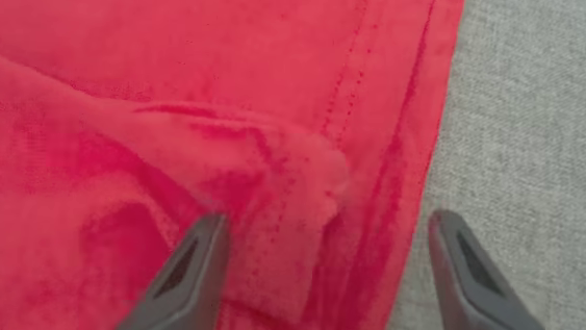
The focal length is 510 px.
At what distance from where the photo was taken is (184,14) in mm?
147

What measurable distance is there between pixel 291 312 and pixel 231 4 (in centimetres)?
8.7

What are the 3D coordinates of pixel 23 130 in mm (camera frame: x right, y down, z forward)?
(-60, -7, 122)

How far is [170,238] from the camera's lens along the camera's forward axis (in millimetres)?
113

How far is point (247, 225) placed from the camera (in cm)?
11.2

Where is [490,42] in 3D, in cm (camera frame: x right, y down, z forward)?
(5.6, -3.5, 14.4)

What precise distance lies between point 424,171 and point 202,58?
65 mm

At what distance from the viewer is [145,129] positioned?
121 mm

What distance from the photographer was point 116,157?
0.121 meters

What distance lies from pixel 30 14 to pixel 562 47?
147mm

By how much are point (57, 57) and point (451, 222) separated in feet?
0.351

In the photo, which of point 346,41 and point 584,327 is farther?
point 346,41

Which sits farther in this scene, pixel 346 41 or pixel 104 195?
pixel 346 41

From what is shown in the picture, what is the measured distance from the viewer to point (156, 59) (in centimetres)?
14.0

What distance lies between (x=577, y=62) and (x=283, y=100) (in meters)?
0.086

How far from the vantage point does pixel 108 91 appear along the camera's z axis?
0.446ft

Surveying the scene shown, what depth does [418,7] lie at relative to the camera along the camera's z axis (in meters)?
0.143

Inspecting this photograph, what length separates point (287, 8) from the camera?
14.8 cm

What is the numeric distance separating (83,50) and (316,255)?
83mm

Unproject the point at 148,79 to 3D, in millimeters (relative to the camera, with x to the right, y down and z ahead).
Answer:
(-37, -22, 138)
